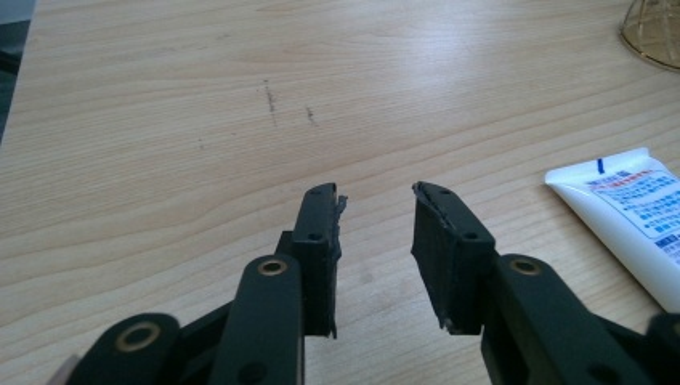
(1) Where in the image can you see a tube?
Solution: x=634, y=217
